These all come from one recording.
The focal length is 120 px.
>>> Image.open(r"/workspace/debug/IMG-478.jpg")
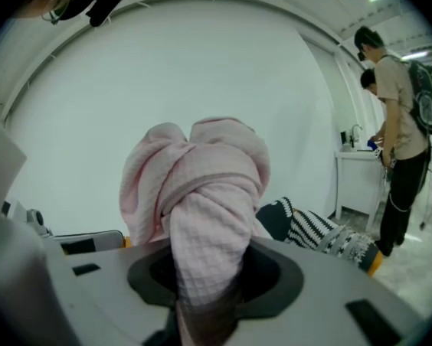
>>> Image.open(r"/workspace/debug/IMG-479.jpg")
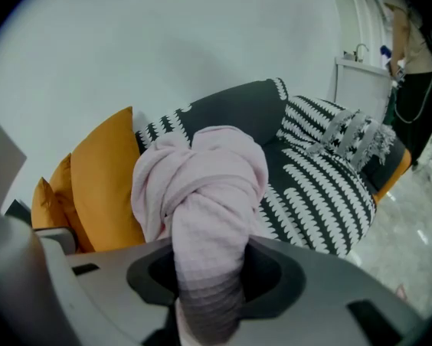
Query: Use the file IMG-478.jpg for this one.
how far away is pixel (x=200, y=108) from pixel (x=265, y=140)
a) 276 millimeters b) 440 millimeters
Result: b)
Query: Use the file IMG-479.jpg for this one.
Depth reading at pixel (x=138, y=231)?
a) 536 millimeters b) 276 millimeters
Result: b)
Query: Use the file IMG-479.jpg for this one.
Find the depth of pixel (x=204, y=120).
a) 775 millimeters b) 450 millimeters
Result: b)
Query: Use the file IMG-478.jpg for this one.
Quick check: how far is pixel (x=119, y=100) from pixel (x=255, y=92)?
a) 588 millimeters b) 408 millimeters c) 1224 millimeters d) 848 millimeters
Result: d)
